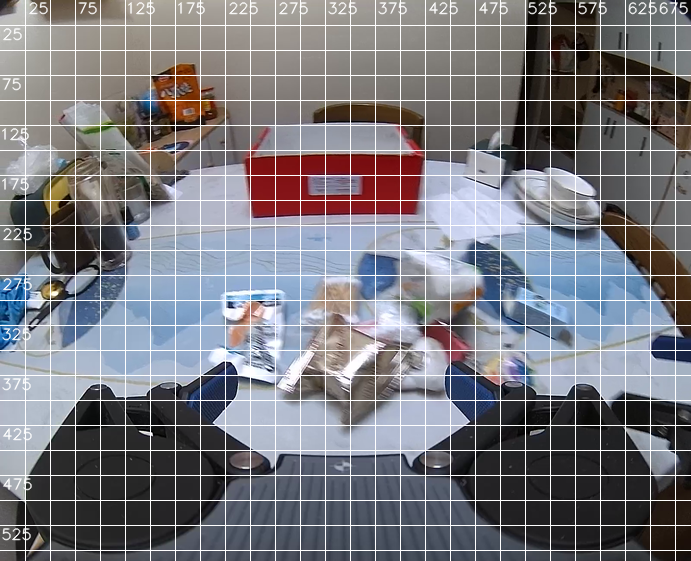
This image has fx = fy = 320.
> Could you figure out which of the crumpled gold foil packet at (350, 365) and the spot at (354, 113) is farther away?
spot at (354, 113)
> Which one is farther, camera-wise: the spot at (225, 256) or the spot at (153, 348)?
spot at (225, 256)
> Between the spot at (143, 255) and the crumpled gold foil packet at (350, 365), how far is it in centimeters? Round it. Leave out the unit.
41
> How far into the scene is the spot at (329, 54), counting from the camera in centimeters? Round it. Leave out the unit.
103
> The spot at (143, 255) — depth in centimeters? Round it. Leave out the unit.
46
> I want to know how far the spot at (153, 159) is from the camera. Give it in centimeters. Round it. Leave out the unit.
69
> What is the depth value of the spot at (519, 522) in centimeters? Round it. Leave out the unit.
4
